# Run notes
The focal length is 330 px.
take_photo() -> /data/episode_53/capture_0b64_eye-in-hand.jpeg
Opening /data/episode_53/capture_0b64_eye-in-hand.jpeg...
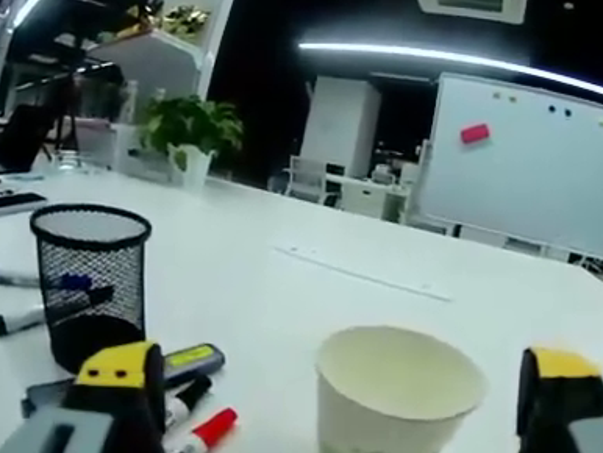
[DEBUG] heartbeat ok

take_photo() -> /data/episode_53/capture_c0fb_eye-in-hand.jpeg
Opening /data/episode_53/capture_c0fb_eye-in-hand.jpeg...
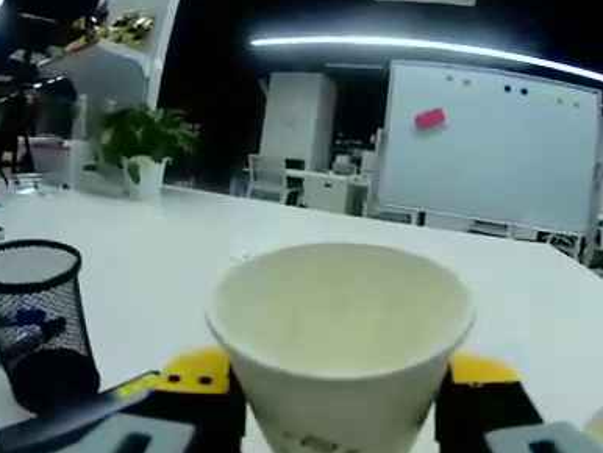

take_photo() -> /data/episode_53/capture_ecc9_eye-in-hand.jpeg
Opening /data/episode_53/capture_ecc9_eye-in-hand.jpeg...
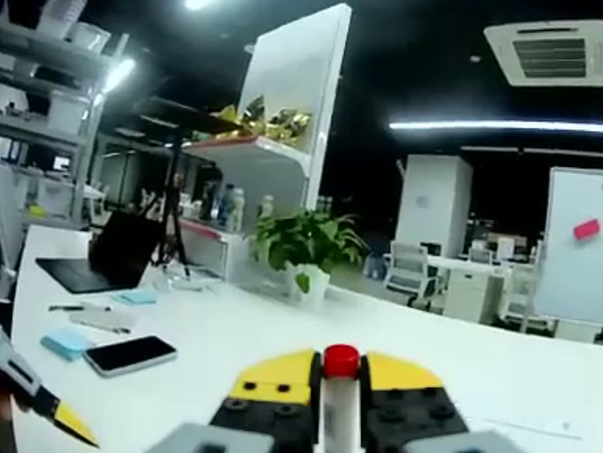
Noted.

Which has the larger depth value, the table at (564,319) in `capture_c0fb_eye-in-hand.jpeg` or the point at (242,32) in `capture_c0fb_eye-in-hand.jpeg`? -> The point at (242,32) in `capture_c0fb_eye-in-hand.jpeg`.
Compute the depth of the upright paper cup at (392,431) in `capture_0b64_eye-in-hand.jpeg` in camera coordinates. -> About 98 millimetres.
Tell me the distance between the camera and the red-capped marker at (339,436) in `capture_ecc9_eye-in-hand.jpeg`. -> About 122 millimetres.
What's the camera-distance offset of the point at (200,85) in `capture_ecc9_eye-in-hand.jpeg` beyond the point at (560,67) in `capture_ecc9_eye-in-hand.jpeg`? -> About 2549 millimetres.
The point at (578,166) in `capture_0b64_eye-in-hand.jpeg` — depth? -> About 888 millimetres.
